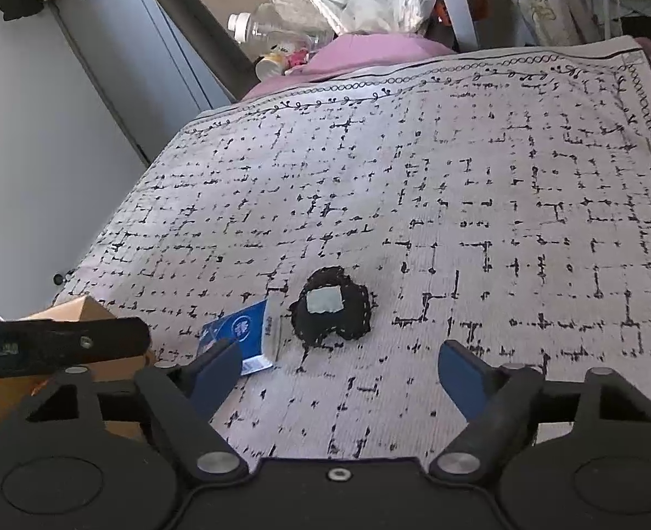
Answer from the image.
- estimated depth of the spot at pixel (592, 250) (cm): 25
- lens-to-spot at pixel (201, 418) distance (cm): 7
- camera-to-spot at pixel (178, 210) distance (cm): 51
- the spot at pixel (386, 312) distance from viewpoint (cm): 29
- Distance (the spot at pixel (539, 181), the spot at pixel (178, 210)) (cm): 43
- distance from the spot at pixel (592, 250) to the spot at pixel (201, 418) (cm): 28
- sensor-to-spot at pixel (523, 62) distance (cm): 43
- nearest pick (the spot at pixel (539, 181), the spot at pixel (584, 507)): spot at pixel (584, 507)
